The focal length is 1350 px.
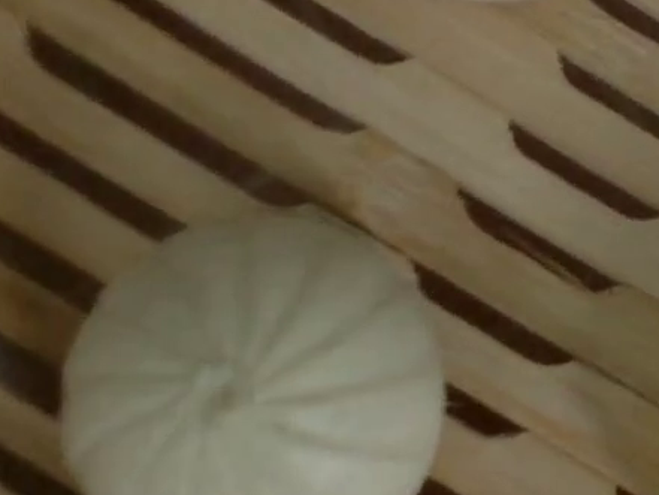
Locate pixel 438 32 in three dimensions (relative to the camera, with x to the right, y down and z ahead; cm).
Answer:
(1.8, -3.6, 23.3)

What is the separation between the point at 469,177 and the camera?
0.23 meters

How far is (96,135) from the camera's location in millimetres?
233

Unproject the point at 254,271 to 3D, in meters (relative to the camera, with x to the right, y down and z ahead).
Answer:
(-0.010, 0.003, 0.192)

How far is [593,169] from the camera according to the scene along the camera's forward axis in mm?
228

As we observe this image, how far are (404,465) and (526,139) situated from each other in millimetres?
65

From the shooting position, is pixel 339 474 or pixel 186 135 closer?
pixel 339 474

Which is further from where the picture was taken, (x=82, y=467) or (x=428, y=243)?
(x=428, y=243)

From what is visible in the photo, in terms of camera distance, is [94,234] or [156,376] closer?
[156,376]

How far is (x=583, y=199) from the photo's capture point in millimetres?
225

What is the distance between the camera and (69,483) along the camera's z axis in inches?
8.66

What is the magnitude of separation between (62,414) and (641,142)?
0.10 m

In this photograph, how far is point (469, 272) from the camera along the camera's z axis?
224 millimetres

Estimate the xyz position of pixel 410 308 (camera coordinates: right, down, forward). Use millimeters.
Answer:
(11, 9, 199)

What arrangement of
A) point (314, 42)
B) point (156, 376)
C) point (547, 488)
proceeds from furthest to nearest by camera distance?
point (314, 42)
point (547, 488)
point (156, 376)

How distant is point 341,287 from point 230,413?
0.076ft

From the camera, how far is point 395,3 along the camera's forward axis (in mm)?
234

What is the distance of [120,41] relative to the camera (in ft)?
0.78

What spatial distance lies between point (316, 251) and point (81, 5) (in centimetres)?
7.0

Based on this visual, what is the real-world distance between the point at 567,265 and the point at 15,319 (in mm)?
88

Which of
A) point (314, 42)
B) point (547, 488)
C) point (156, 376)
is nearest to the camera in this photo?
point (156, 376)

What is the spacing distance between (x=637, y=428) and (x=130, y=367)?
8.0 centimetres

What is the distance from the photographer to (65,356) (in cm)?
22.5
